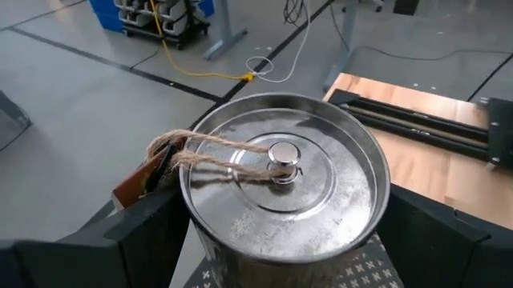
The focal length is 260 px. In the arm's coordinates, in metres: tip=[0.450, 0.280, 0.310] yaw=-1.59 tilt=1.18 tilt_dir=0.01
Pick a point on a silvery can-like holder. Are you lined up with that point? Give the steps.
Silvery can-like holder: pixel (280, 188)
Where the gripper would land if lowered vertically: (282, 191)
Gap right in the picture ≈ -0.002 m
Gap up in the picture ≈ -0.008 m
Picture right, in the arm's axes = (cos(yaw), sin(yaw)) = (cos(-1.59), sin(-1.59)) = (-0.019, -1.000)
Picture up, in the arm's axes = (-sin(yaw), cos(yaw)) = (1.000, -0.019)
Move = gap right * picture right + gap up * picture up = -0.002 * (-0.019, -1.000) + (-0.008) * (1.000, -0.019) = (-0.008, 0.002) m
New position = tip + move = (0.450, 0.280) + (-0.008, 0.002) = (0.442, 0.282) m
Length of the move = sqrt((-0.008)^2 + 0.002^2) = 0.008 m
Lined up (within 0.02 m)? 0.008 < 0.02, so yes
